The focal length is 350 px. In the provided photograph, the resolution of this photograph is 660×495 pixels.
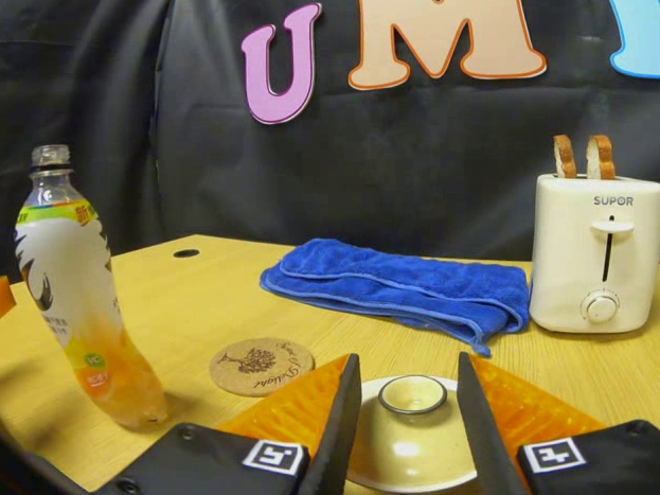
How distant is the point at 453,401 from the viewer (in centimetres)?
13.7

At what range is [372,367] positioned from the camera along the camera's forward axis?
300 millimetres

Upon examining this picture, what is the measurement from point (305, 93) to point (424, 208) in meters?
0.39

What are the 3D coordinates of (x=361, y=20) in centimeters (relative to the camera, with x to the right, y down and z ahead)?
(3.6, -54.1, 57.3)

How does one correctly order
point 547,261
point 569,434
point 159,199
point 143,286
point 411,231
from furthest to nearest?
1. point 159,199
2. point 411,231
3. point 143,286
4. point 547,261
5. point 569,434

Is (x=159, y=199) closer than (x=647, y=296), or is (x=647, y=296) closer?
(x=647, y=296)

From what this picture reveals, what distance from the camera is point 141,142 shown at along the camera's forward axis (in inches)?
38.29

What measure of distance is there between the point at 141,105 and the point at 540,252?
1210 mm

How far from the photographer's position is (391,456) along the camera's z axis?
11.8 centimetres

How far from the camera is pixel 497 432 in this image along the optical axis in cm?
7.9

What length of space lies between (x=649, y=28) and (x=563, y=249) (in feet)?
1.84

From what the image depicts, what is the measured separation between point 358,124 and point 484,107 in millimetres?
259

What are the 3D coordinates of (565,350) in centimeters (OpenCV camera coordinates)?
(22.3, 12.7, 26.6)

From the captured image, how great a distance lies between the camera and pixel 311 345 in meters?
0.35

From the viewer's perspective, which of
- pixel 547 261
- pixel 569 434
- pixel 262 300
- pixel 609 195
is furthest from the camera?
pixel 262 300

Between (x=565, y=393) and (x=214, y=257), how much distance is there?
700 millimetres

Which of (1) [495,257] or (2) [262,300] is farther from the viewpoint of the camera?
(1) [495,257]

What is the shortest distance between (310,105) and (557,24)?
21.86 inches

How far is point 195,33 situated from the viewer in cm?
82.7

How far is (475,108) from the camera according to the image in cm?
53.1

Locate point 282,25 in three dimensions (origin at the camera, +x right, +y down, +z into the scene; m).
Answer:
(-0.158, -0.602, 0.672)

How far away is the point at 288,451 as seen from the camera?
7.5cm

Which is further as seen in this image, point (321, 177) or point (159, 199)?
point (159, 199)
